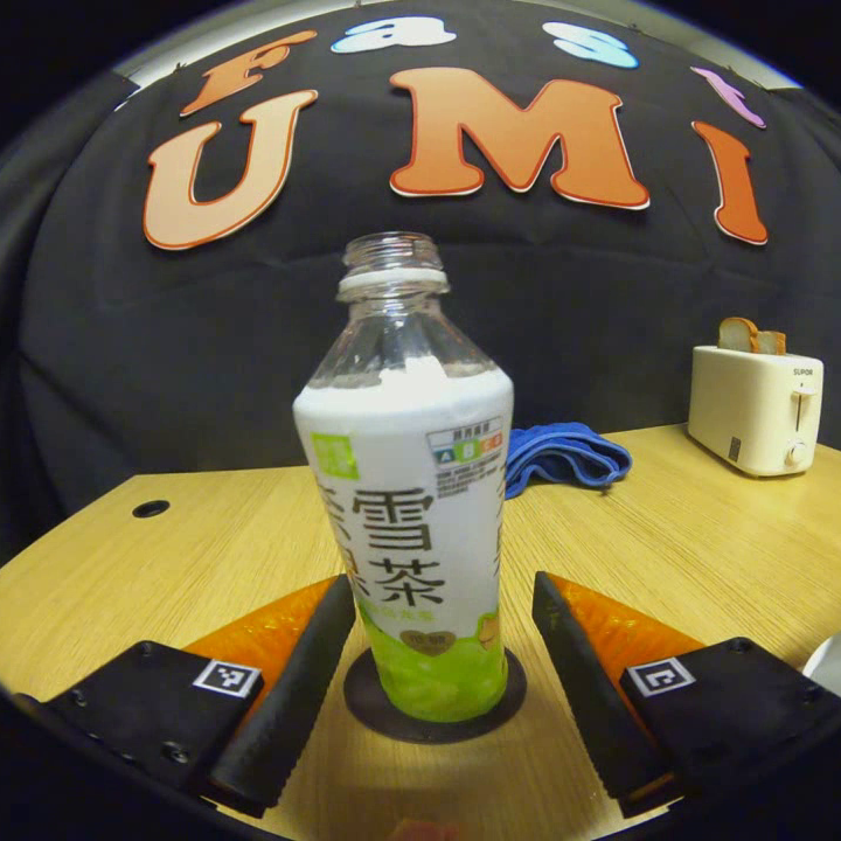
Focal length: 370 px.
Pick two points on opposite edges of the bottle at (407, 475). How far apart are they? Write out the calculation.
True size ~ 4.8 cm
Endpoints: (314, 474), (502, 478)
Size in the image = sqrt((502 - 314)**2 + (478 - 474)**2) = 188 px
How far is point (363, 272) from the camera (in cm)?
9.0
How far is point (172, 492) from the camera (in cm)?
39.1
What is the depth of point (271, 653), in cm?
8.2
